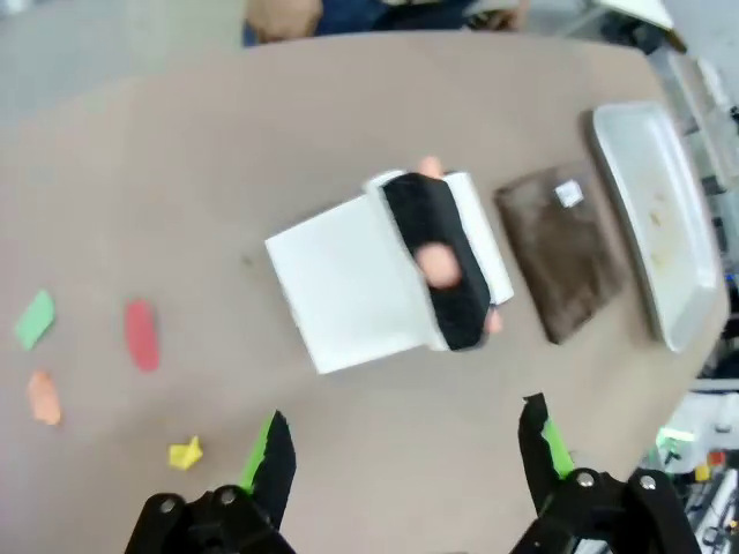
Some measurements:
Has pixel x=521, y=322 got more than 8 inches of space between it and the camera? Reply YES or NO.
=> YES
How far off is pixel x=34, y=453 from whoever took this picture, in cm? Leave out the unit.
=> 20
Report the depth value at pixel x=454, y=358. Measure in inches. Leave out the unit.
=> 14
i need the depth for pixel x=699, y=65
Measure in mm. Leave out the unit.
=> 1425
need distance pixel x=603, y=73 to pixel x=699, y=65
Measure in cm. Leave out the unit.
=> 174
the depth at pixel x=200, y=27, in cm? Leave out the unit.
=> 111
